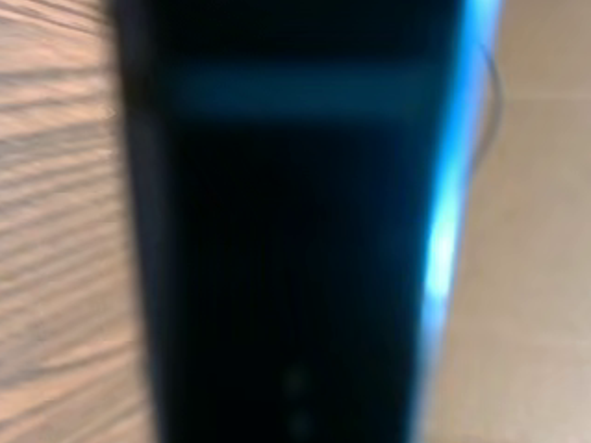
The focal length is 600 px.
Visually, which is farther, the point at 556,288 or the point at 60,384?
the point at 556,288

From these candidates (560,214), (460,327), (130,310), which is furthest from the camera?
(460,327)

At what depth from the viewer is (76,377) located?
9.21 inches

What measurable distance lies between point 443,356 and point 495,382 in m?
0.09

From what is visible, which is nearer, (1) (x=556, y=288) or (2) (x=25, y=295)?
(2) (x=25, y=295)

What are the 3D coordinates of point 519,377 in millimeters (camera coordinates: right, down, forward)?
(350, 243, 958)

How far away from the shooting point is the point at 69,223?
0.733ft

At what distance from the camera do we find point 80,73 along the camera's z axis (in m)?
0.22

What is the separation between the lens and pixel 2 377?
0.20 metres

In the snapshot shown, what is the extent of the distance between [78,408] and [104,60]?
0.453 feet

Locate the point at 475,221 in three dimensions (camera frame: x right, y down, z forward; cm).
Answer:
(27.7, -0.1, 94.1)

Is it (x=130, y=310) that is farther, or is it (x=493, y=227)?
(x=493, y=227)

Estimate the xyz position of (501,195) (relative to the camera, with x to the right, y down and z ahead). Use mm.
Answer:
(313, -40, 926)

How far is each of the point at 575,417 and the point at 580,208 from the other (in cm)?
32.6

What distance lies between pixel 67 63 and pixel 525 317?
0.87 metres

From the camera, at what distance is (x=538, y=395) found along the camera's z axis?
37.61 inches

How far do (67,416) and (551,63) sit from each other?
861 mm

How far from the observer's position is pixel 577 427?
94.7 centimetres

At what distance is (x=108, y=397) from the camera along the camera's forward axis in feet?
0.83

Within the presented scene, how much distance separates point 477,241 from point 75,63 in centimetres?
81.7

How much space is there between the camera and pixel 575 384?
93.7 cm

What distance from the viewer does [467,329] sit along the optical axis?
0.97 m

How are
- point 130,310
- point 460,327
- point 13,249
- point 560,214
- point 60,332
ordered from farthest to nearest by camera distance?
point 460,327 > point 560,214 > point 130,310 > point 60,332 > point 13,249
